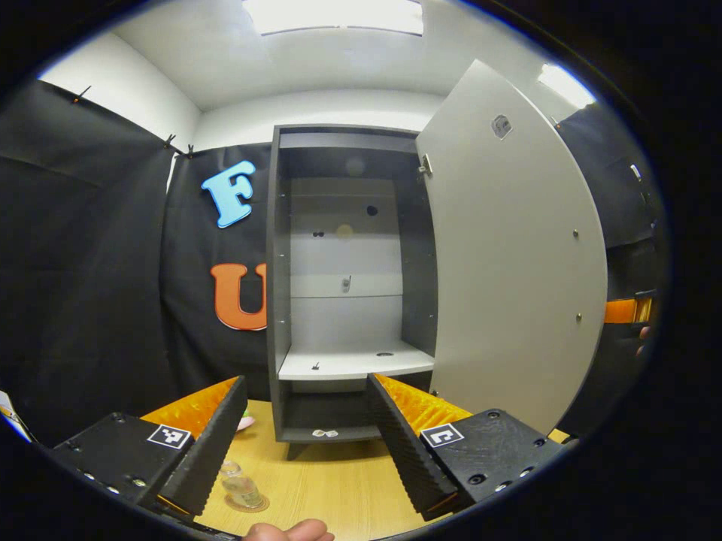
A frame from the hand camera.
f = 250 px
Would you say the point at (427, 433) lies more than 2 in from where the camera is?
Yes.
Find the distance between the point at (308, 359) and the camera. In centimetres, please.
50.6 cm.
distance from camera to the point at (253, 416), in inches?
24.6 in.
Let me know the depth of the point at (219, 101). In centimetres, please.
124.6 cm.
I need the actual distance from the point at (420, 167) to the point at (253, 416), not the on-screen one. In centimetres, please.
100.9 cm.
